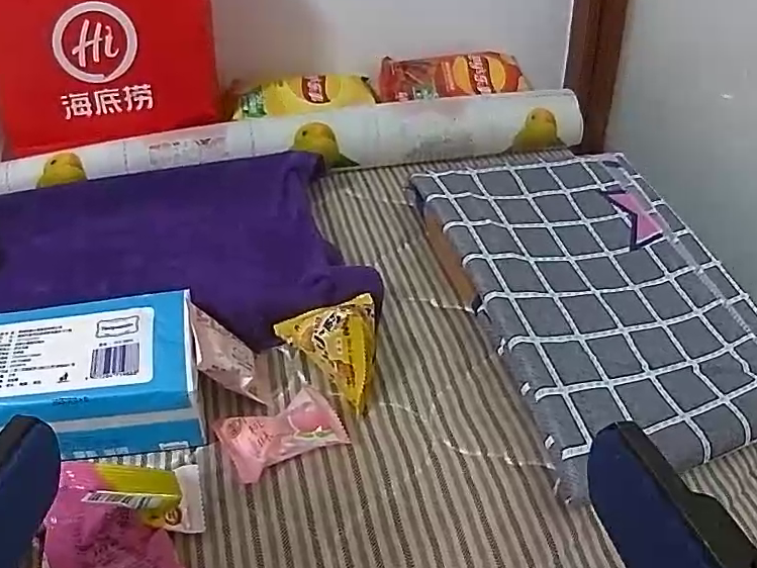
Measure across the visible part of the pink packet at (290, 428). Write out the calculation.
True span ≈ 6.8 cm
Edge pixels: (228, 454), (334, 411)
Span in the image = sqrt((334 - 228)^2 + (454 - 411)^2) = 114 px
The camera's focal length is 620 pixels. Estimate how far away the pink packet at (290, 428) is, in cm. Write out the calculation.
Distance = focal length * true span / span in the image = 620 * 6.8 / 114 = 37.0 cm
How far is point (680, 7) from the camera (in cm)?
57.0
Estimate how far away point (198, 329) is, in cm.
37.2
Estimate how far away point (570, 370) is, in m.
0.366
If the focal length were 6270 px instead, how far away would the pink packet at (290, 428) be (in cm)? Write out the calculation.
Distance = focal length * true span / span in the image = 6270 * 6.8 / 114 = 374.0 cm
